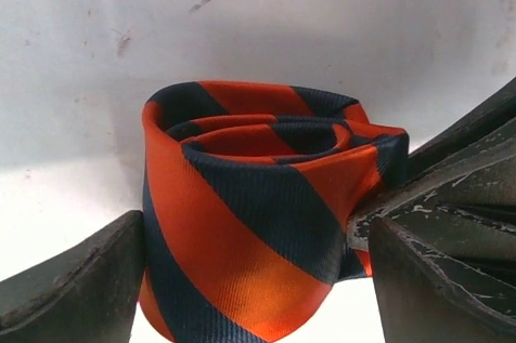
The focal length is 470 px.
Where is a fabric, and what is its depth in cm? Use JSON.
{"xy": [270, 240], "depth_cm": 12.5}
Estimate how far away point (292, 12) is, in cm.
17.1
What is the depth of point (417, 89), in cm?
19.4
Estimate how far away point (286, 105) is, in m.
0.159
